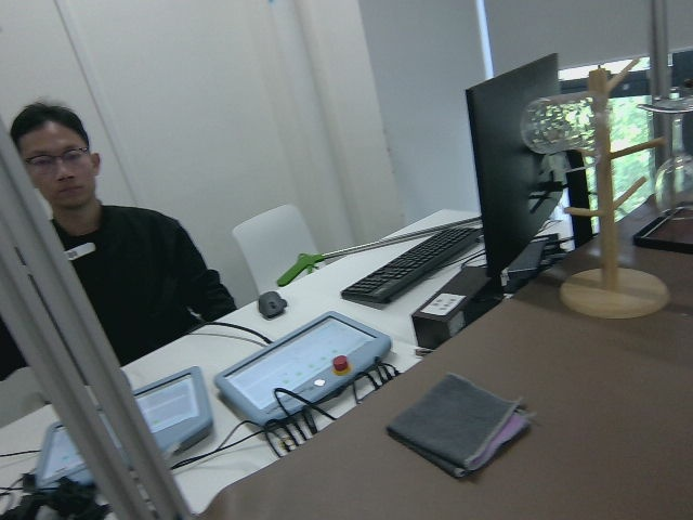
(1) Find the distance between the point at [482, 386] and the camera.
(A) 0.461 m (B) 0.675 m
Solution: B
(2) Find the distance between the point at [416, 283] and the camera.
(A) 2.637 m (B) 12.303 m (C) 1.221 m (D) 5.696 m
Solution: C
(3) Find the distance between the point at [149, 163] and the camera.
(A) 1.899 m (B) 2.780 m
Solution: A
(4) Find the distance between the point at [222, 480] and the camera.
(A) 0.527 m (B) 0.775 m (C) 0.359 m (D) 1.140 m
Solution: B
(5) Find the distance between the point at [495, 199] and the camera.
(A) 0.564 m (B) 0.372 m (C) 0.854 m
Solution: C
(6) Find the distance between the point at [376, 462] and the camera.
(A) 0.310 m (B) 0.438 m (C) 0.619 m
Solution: C
